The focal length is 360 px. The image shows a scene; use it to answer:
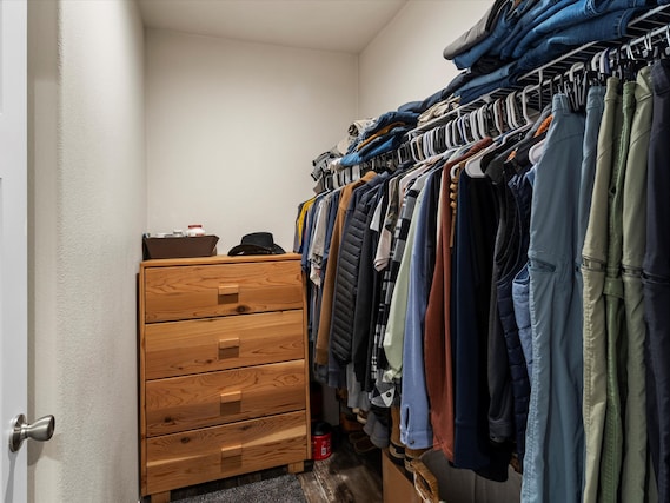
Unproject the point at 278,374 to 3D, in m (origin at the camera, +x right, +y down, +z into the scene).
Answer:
(-0.29, 0.62, 1.80)

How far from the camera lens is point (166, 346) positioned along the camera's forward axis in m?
1.62

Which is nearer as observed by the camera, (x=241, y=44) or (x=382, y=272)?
(x=382, y=272)

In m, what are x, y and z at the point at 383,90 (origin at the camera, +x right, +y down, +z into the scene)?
(0.30, -1.03, 2.30)

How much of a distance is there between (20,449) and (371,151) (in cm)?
142

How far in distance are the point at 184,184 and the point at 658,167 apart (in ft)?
7.28

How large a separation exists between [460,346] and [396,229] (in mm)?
396

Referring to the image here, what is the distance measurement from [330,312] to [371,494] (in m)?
0.93

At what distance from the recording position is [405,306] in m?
1.01

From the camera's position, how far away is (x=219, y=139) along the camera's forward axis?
2296 mm

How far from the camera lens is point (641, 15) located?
0.68 metres

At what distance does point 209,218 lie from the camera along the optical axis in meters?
2.28

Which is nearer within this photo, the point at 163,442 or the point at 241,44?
the point at 163,442

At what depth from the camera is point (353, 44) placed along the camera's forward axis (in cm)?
244

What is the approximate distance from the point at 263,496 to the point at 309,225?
132cm

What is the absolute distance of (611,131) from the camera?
0.63 metres

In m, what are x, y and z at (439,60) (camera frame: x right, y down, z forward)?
(0.50, -0.93, 1.77)

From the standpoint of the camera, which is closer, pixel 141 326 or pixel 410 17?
pixel 141 326

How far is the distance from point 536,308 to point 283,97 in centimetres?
223

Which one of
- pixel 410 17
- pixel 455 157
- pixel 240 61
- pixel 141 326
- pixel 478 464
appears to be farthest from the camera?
pixel 240 61

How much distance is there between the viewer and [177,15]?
2.03 meters

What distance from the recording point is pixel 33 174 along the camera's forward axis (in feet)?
2.21

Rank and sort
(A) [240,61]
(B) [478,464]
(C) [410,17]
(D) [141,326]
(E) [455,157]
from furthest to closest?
(A) [240,61], (C) [410,17], (D) [141,326], (E) [455,157], (B) [478,464]
